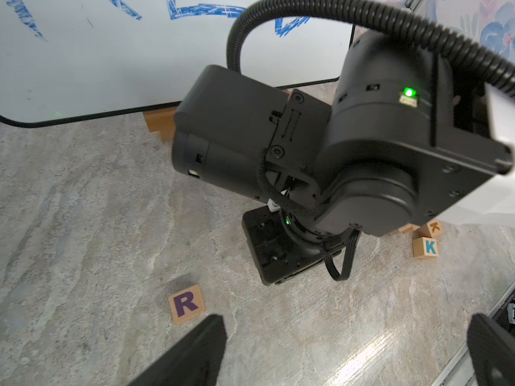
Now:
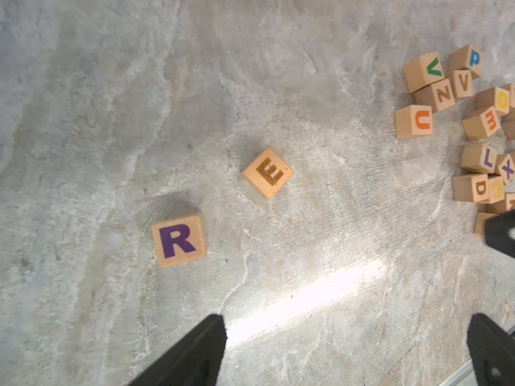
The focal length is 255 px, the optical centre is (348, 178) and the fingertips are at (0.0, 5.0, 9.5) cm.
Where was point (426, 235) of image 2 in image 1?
[373, 267]
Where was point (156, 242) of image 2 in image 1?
[172, 307]
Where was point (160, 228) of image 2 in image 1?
[174, 297]
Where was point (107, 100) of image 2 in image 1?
[135, 228]
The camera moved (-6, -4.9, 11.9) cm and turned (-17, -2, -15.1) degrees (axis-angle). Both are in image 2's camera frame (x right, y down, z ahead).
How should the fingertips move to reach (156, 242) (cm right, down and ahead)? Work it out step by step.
Match in image 1: (172, 307)
Lens distortion: small, but non-square pixels can throw off triangulation
Depth ≈ 17.4 cm
Right of the camera ≈ -13.1 cm
Down from the camera ≈ 4.0 cm
Offset = (right, down, depth) - fingertips = (-13.1, 4.0, 17.4) - (0.0, 5.0, 9.5) = (-13.1, -1.0, 7.9) cm
Between the fingers? no
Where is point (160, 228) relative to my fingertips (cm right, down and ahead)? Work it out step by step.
Match in image 1: (174, 297)
Lens distortion: small, but non-square pixels can throw off triangulation
Depth ≈ 17.5 cm
Right of the camera ≈ -12.9 cm
Down from the camera ≈ 3.2 cm
Offset = (right, down, depth) - fingertips = (-12.9, 3.2, 17.5) - (0.0, 5.0, 9.5) = (-12.9, -1.8, 8.0) cm
Between the fingers? no
